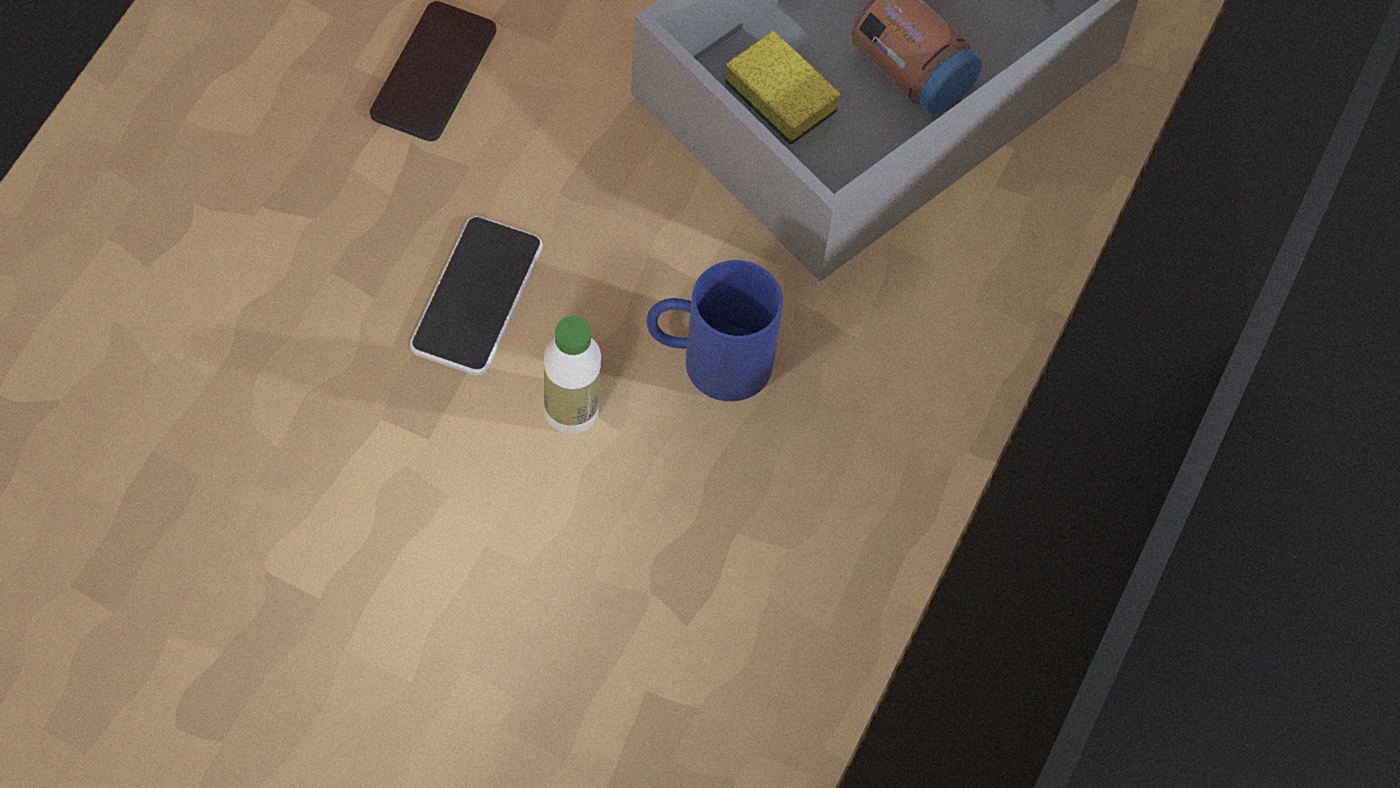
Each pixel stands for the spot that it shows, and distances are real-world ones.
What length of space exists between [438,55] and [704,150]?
26.7 centimetres

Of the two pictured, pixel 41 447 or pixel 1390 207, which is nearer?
pixel 41 447

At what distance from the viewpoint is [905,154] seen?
2.398 meters

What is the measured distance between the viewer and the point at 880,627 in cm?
231.7

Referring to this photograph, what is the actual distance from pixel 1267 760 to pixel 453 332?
130.3 centimetres

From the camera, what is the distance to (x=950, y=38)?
2514mm

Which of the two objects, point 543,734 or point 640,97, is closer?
point 543,734

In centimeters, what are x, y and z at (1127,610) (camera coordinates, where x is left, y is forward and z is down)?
(-31.2, 203.0, 15.8)

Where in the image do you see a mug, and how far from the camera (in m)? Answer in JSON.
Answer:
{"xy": [733, 312], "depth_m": 2.421}

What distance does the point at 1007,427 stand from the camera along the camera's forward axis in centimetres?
241.3

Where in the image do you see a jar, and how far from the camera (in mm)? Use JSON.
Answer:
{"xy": [917, 52], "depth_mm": 2509}

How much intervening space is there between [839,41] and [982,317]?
315mm

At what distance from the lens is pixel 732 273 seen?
236.3 centimetres

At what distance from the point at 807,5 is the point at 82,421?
776mm

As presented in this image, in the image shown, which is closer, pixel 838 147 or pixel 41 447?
pixel 41 447

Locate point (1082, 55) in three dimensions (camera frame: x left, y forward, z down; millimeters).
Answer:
(-347, 2523, -307)

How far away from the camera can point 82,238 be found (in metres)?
2.453

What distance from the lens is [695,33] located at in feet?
8.310

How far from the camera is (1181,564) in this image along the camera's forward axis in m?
3.366
